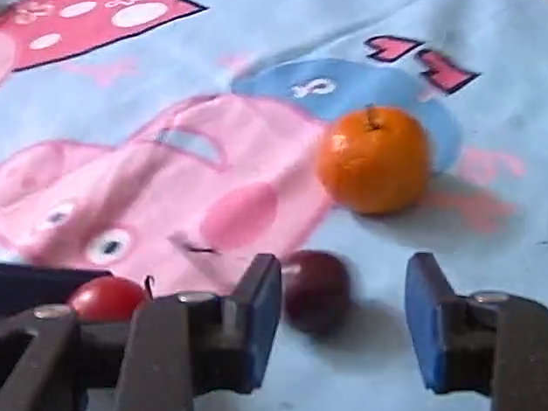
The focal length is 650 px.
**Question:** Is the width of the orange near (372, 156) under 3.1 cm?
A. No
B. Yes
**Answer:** A.

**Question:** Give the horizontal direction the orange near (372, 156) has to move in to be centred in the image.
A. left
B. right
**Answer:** A.

